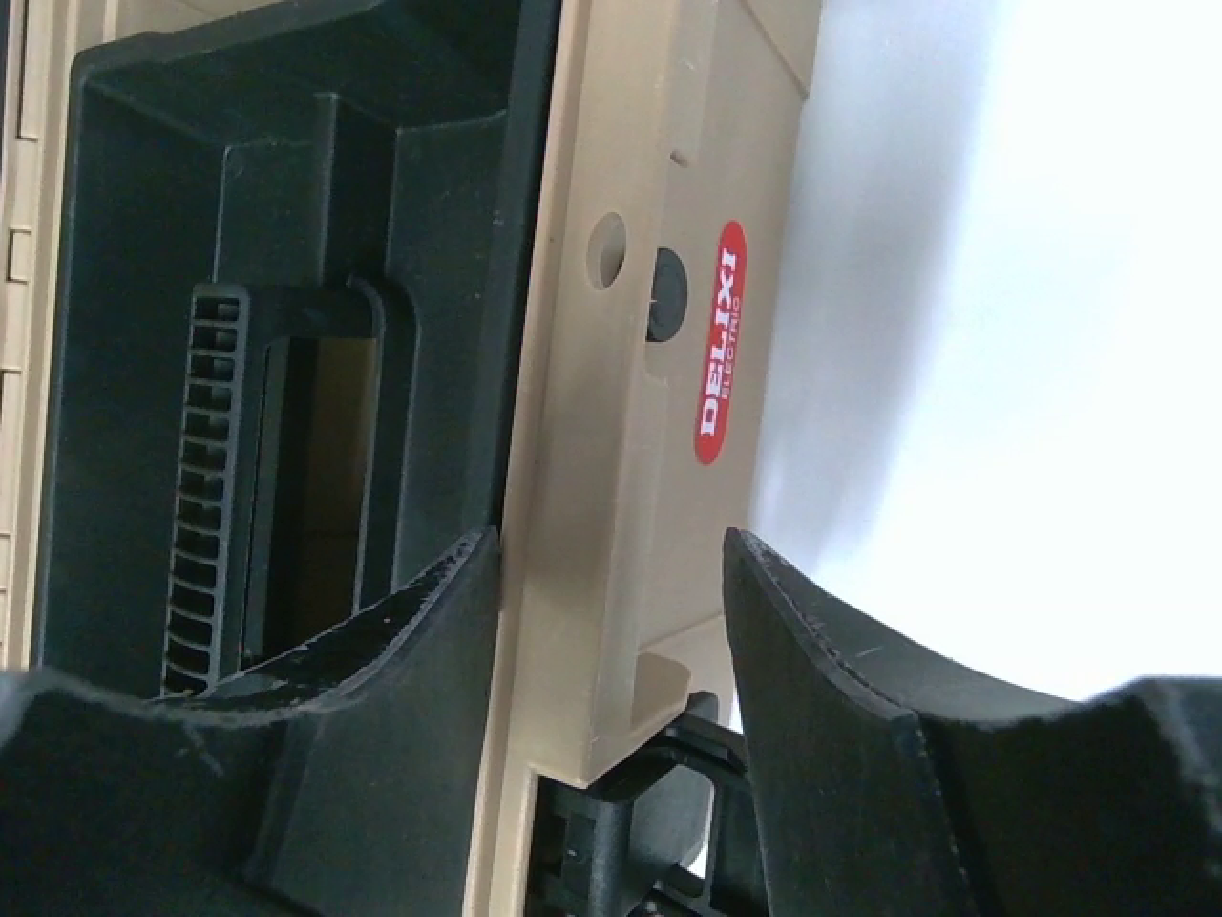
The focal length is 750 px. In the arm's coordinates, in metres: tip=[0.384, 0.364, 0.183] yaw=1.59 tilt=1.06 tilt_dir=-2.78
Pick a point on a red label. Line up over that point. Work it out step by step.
Red label: pixel (732, 253)
Spot straight below the gripper: (613, 548)
Gap right in the picture ≈ 0.006 m
Gap up in the picture ≈ 0.074 m
Picture right, in the arm's axes = (cos(yaw), sin(yaw)) = (cos(1.59), sin(1.59)) = (-0.019, 1.000)
Picture up, in the arm's axes = (-sin(yaw), cos(yaw)) = (-1.000, -0.019)
Move = gap right * picture right + gap up * picture up = 0.006 * (-0.019, 1.000) + 0.074 * (-1.000, -0.019) = (-0.074, 0.005) m
Target = tip + move = (0.384, 0.364) + (-0.074, 0.005) = (0.310, 0.369) m
Distance to move = sqrt((-0.074)^2 + 0.005^2) = 0.074 m
Lined up before the move (within 0.02 m)? 0.074 >= 0.02, so no
